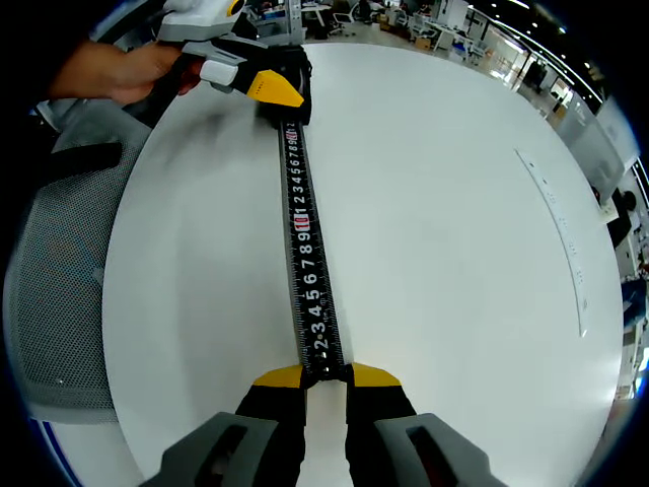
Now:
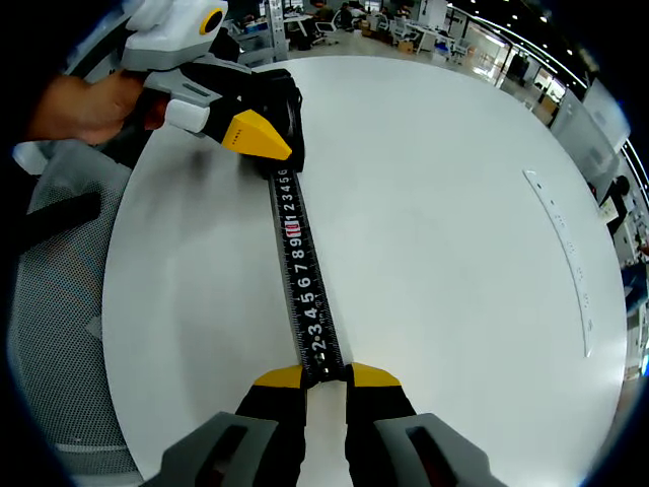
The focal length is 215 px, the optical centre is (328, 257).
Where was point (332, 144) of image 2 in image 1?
[335, 110]
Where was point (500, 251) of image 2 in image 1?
[487, 209]
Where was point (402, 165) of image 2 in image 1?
[396, 130]
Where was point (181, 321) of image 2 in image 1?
[183, 245]
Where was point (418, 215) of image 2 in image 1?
[407, 167]
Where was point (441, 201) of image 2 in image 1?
[430, 160]
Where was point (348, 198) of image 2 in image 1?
[345, 149]
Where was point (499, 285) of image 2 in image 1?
[486, 238]
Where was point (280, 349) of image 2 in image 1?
[272, 266]
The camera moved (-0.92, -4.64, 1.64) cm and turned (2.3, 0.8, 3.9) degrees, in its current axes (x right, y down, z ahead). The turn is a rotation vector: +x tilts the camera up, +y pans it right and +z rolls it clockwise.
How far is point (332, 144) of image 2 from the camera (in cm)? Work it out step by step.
Match in image 1: (335, 110)
Lens distortion: too large to triangulate
Depth by eye ~ 19.6 cm
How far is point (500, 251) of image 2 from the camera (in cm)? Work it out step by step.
Match in image 1: (487, 209)
Lens distortion: too large to triangulate
Depth by eye ~ 15.6 cm
